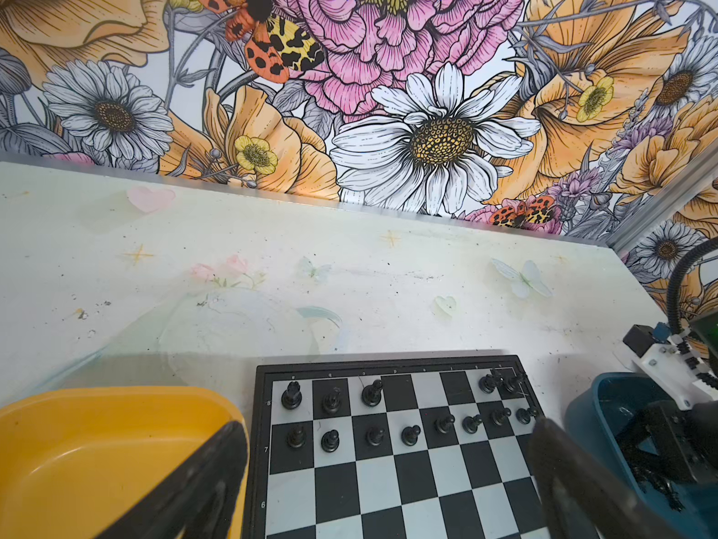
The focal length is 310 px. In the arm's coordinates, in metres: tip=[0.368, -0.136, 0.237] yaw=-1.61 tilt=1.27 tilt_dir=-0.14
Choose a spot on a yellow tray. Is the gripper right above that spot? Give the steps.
Yellow tray: at (82, 465)
Where the gripper would land: (303, 535)
Offset right in the image ~ -0.166 m
Offset up in the image ~ 0.036 m
Image right, in the arm's axes = (cos(yaw), sin(yaw)) = (cos(-1.61), sin(-1.61)) = (-0.039, -0.999)
Image up, in the arm's axes = (-sin(yaw), cos(yaw)) = (0.999, -0.039)
Move = offset right * image right + offset up * image up = -0.166 * (-0.039, -0.999) + 0.036 * (0.999, -0.039) = (0.042, 0.164) m
New position = tip + move = (0.368, -0.136) + (0.042, 0.164) = (0.410, 0.028) m
Length of the move = sqrt(0.042**2 + 0.164**2) = 0.169 m
Lined up (within 0.02 m)? 0.169 >= 0.02, so no
